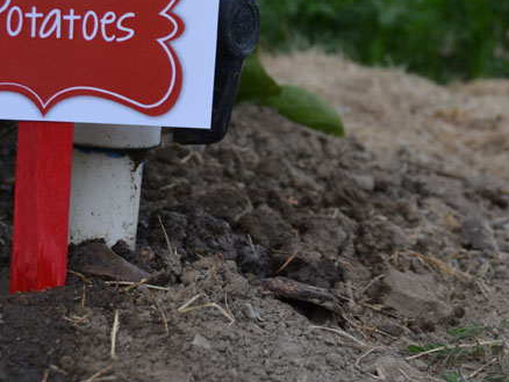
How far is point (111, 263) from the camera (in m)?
0.668
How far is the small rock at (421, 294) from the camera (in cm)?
73.5
